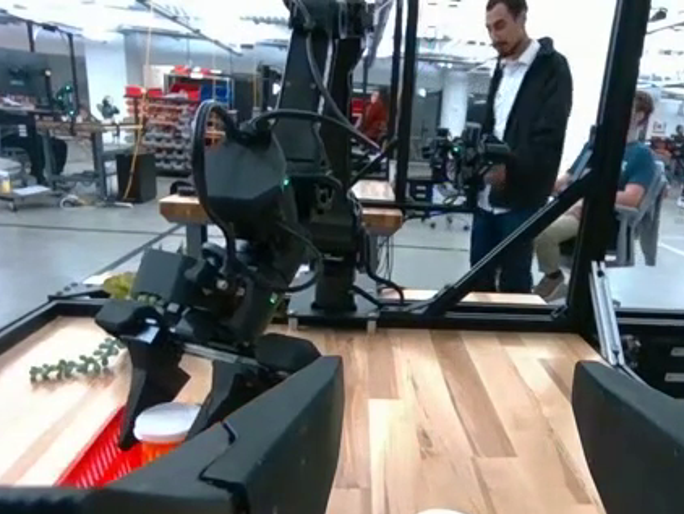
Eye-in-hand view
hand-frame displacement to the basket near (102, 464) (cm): 22.0 to the left / 16.6 down / 18.8 forward
